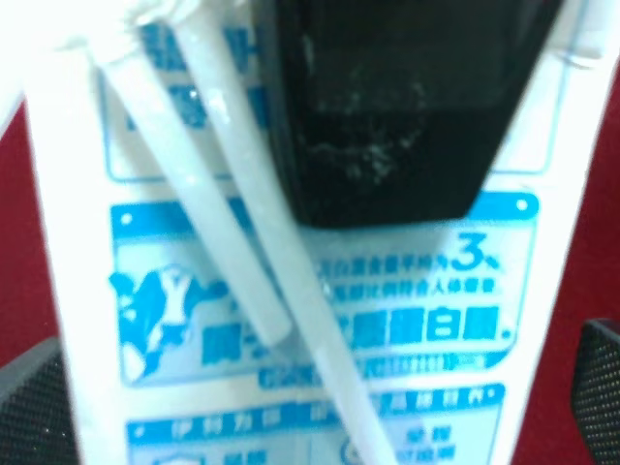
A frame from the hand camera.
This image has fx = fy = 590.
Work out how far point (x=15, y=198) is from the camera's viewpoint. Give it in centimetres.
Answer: From where the picture was taken, point (x=15, y=198) is about 46.0 centimetres away.
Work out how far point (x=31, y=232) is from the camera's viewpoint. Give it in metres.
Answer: The z-distance from the camera to point (x=31, y=232) is 0.445 metres.
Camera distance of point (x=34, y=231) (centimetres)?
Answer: In this image, the depth of point (x=34, y=231) is roughly 44.5 centimetres.
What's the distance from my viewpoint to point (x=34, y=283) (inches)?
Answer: The depth of point (x=34, y=283) is 16.9 inches.
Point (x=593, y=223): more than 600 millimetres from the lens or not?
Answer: No.
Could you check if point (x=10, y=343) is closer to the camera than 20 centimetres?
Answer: No.
